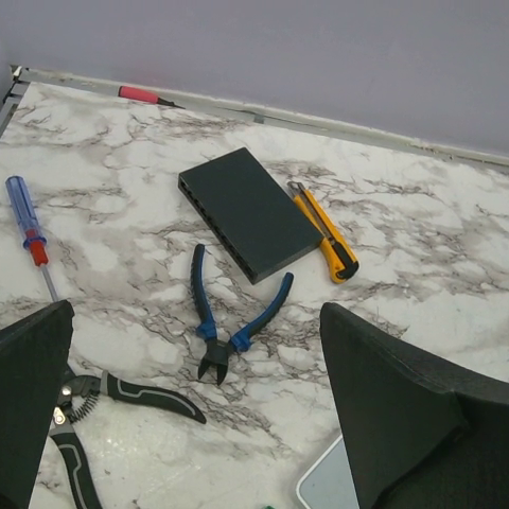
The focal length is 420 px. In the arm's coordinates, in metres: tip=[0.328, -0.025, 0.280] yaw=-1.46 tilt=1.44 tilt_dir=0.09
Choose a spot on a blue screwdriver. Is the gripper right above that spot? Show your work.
Blue screwdriver: at (21, 202)
Where the gripper would land: (162, 439)
Error right in the image: about -0.170 m
Error up in the image: about 0.234 m
Image right, in the arm's axes = (cos(yaw), sin(yaw)) = (cos(-1.46), sin(-1.46)) = (0.111, -0.994)
Image up, in the arm's axes = (-sin(yaw), cos(yaw)) = (0.994, 0.111)
Move = error right * image right + error up * image up = -0.170 * (0.111, -0.994) + 0.234 * (0.994, 0.111) = (0.214, 0.195) m
New position = tip + move = (0.328, -0.025) + (0.214, 0.195) = (0.542, 0.170) m
Length of the move = sqrt(0.214^2 + 0.195^2) = 0.290 m
Lined up (within 0.02 m)? 0.290 >= 0.02, so no
